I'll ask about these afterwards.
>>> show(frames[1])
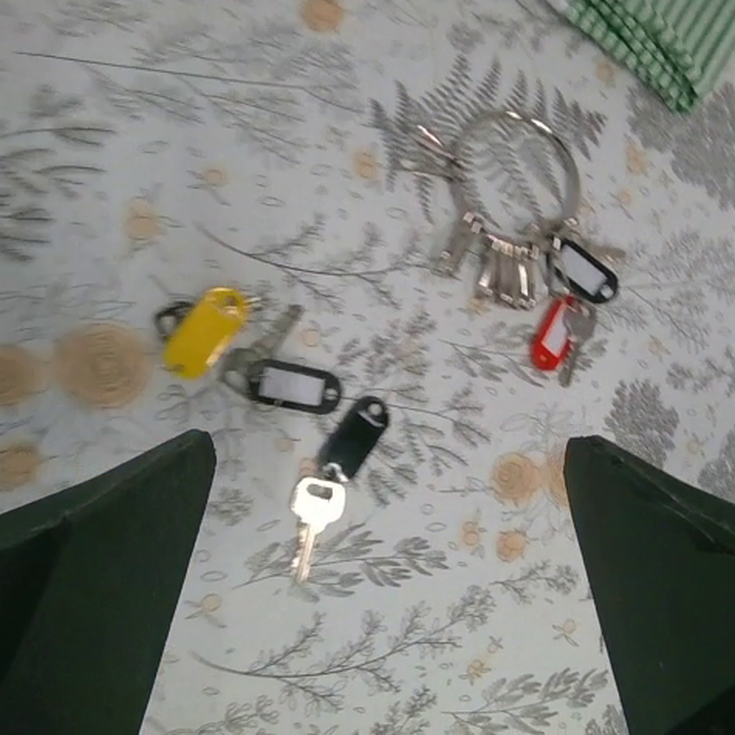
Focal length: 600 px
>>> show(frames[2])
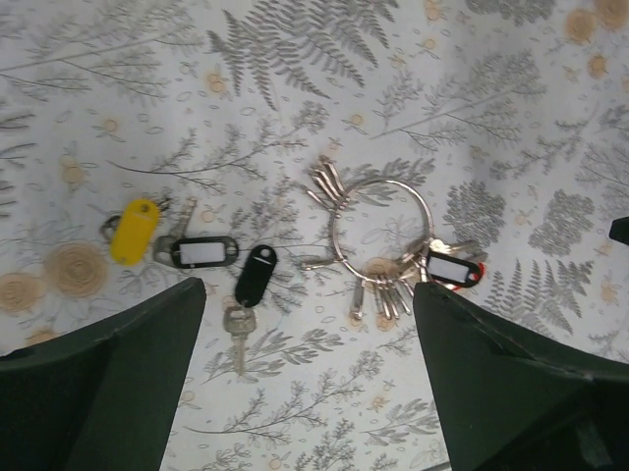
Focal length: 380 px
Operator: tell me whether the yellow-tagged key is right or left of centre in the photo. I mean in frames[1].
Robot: left
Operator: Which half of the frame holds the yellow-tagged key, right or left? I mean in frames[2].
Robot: left
